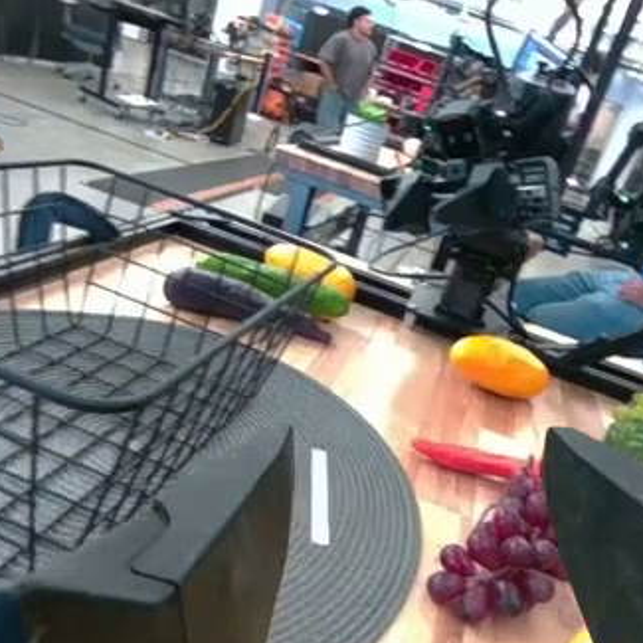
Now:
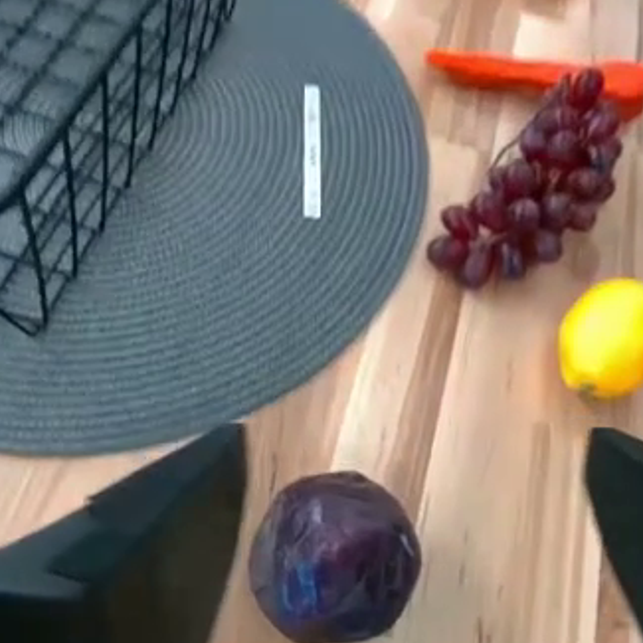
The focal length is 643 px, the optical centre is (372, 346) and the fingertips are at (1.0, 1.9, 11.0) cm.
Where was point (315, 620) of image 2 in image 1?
out of view
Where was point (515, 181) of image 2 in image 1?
[505, 524]
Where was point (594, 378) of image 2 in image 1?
out of view
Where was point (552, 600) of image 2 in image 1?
out of view
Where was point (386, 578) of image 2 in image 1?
out of view
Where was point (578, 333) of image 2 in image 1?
out of view
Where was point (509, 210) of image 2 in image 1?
[504, 546]
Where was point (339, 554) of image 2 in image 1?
out of view
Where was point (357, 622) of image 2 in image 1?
out of view
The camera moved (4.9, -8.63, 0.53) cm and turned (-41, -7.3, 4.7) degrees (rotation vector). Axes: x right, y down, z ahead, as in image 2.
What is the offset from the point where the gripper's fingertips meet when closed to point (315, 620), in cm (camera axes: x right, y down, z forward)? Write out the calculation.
Same point in image 1: out of view, so can't triangulate
Estimated depth ~ 22.5 cm
Right of the camera = (x - centre x) * depth / focal length = (315 - 372) * 22.5 / 643 = -2.0 cm
Down from the camera = (y - centre y) * depth / focal length = (620 - 346) * 22.5 / 643 = 9.6 cm
Offset = (right, down, depth) - fingertips = (-2.0, 9.6, 22.5) - (1.0, 1.9, 11.0) = (-3.0, 7.7, 11.5) cm
Is that point where the fingertips would close? no
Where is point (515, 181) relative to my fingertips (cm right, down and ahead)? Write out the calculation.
Same point in image 1: (505, 524)
Lens distortion: small
With the camera's turn undone = (505, 524) rotated by (41, 7.3, -4.7) degrees = (605, 19)
Parallax in y = 19 - 181 = -162 px
Pixels from centre = 19 - 346 = -327 px
Depth = (focal length * move down - pixels from centre * move ahead) / parallax = (643 * (-8.63) - (-327) * 0.53) / (-162) = (-5549.09 - (-173.31)) / (-162) = -5375.78 / (-162) = 33.2 cm
Right of the camera = (x - centre x) * depth / focal length = (515 - 372) * 33.2 / 643 = 7.4 cm
Down from the camera = (y - centre y) * depth / focal length = (181 - 346) * 33.2 / 643 = -8.5 cm
Offset = (right, down, depth) - fingertips = (7.4, -8.5, 33.2) - (1.0, 1.9, 11.0) = (6.4, -10.4, 22.2) cm
Is that point where the fingertips would close? no
